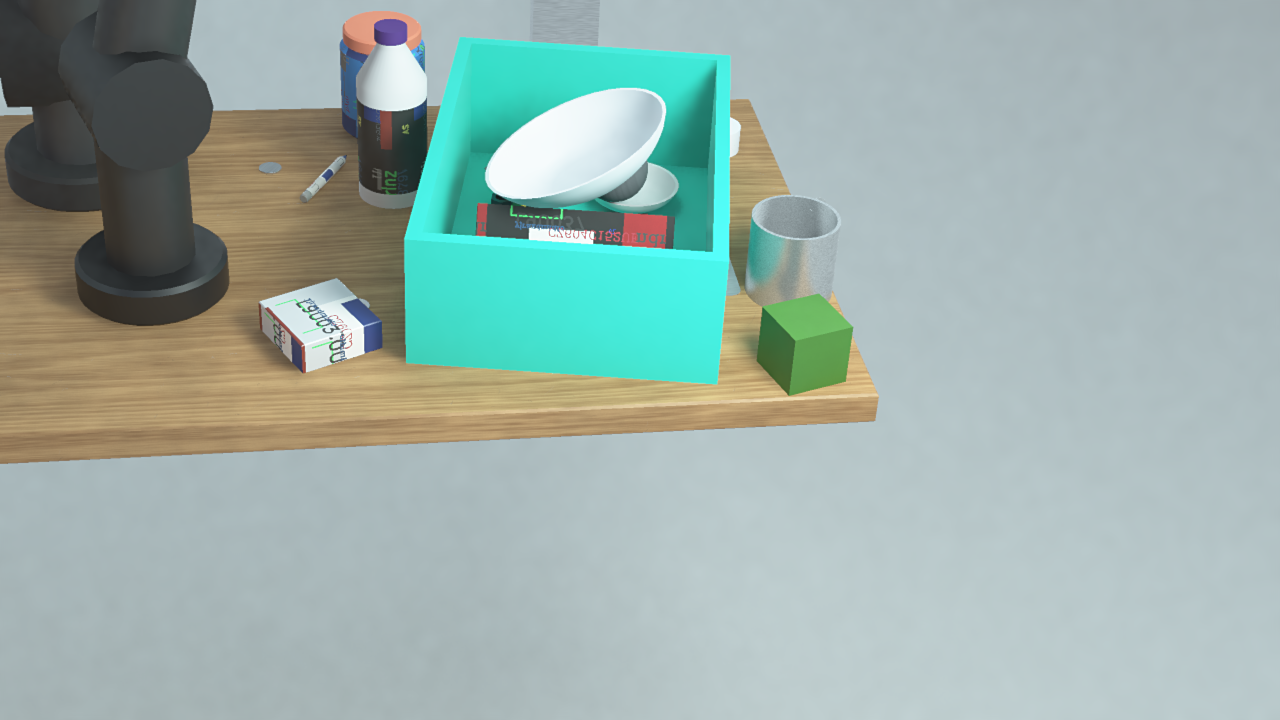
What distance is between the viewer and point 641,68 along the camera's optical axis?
6.203ft

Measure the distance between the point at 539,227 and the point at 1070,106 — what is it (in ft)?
8.697

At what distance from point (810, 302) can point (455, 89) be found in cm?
39.6

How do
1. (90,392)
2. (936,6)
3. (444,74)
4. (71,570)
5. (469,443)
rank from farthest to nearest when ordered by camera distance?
(936,6) → (444,74) → (469,443) → (71,570) → (90,392)

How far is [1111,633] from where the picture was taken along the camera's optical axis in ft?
9.060

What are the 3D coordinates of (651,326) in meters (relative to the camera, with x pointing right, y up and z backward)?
(0.009, 0.027, -1.617)

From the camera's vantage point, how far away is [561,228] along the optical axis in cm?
169.3

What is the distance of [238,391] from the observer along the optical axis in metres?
1.601

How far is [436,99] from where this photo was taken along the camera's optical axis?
3.987 metres

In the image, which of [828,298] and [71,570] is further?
[71,570]

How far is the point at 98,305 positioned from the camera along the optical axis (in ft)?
5.468

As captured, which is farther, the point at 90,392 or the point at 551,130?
the point at 551,130

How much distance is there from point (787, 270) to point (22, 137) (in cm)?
73.4

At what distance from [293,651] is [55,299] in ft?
3.420

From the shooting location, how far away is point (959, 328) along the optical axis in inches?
133.46

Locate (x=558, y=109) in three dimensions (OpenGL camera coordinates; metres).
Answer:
(-0.073, 0.225, -1.779)

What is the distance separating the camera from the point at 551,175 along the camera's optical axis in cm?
175.2
